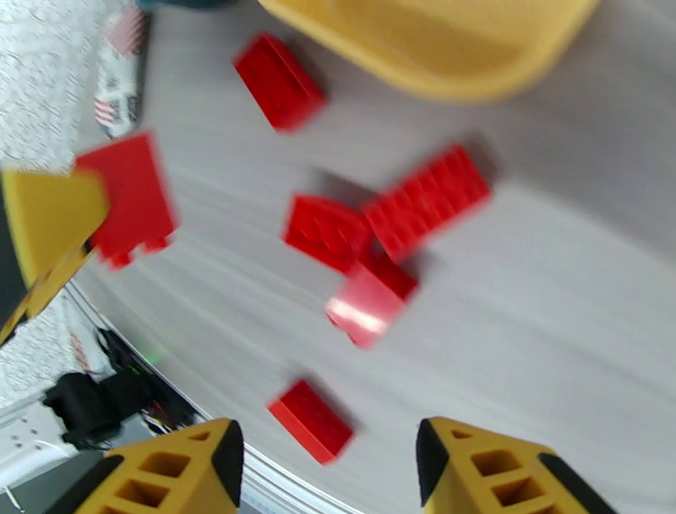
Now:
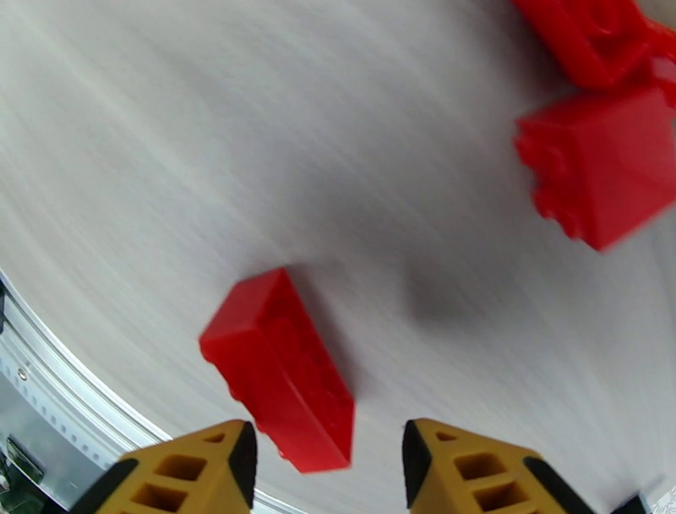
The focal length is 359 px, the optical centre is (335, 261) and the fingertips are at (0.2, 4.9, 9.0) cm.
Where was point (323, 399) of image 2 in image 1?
[322, 429]
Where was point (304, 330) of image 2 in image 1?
[315, 403]
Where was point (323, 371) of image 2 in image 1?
[327, 418]
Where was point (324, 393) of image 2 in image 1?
[324, 427]
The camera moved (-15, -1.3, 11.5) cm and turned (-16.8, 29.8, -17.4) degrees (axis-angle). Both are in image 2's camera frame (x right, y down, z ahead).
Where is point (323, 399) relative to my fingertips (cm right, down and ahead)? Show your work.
In image 1: (322, 429)
Lens distortion: small
With the camera's turn undone = (322, 429) rotated by (16.8, -29.8, 17.4) degrees = (82, 290)
Disparity in x = 82 - 323 = -241 px
Pixels from centre = 82 - 335 = -253 px
Depth = (focal length × move right - pixels from centre × move ahead) / disparity = (359 × (-15) - (-253) × 11.5) / (-241) = (-5385 - (-2909.5)) / (-241) = -2475.5 / (-241) = 10.3 cm
Right of the camera ≈ -0.4 cm
Down from the camera ≈ 4.2 cm
Offset = (right, down, depth) - fingertips = (-0.4, 4.2, 10.3) - (0.2, 4.9, 9.0) = (-0.6, -0.7, 1.3) cm
Between the fingers? maybe
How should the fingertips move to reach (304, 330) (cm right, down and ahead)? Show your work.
In image 1: (315, 403)
Lens distortion: small
With the camera's turn undone = (315, 403) rotated by (16.8, -29.8, 17.4) degrees = (79, 262)
Disparity in x = 79 - 304 = -225 px
Pixels from centre = 79 - 335 = -256 px
Depth = (focal length × move right - pixels from centre × move ahead) / disparity = (359 × (-15) - (-256) × 11.5) / (-225) = (-5385 - (-2944)) / (-225) = -2441 / (-225) = 10.8 cm
Right of the camera = (x - centre x) × depth / focal length = (304 - 335) × 10.8 / 359 = -0.9 cm
Down from the camera = (y - centre y) × depth / focal length = (330 - 261) × 10.8 / 359 = 2.1 cm
Offset = (right, down, depth) - fingertips = (-0.9, 2.1, 10.8) - (0.2, 4.9, 9.0) = (-1.1, -2.8, 1.8) cm
Between the fingers? no
